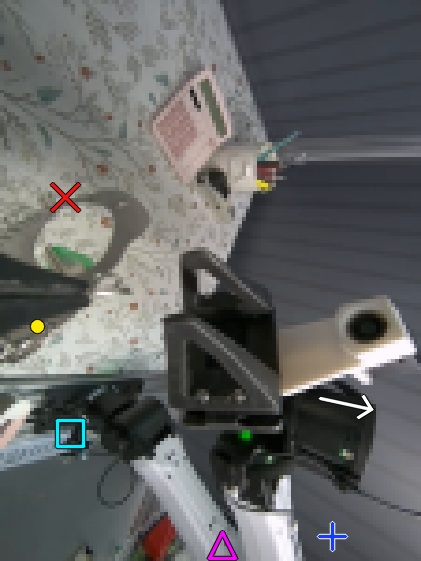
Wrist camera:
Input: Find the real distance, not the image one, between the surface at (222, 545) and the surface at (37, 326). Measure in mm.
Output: The segment joining the surface at (222, 545) and the surface at (37, 326) has a length of 422 mm.
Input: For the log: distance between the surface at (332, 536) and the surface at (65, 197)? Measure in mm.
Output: The direct distance between the surface at (332, 536) and the surface at (65, 197) works out to 782 mm.
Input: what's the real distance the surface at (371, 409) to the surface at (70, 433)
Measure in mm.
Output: A string stretched from the surface at (371, 409) to the surface at (70, 433) would measure 451 mm.
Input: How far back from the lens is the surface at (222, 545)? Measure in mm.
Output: The surface at (222, 545) lies at roughly 317 mm from the camera.
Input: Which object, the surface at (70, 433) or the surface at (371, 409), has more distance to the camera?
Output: Seen from the camera, of the surface at (70, 433) and the surface at (371, 409) the further one is the surface at (70, 433).
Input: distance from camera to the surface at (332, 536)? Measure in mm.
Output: In this image, the depth of the surface at (332, 536) is roughly 464 mm.
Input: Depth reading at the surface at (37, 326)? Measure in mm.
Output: In camera coordinates, the surface at (37, 326) has a depth of 108 mm.
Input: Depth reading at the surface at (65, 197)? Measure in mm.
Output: The camera depth at the surface at (65, 197) is 322 mm.
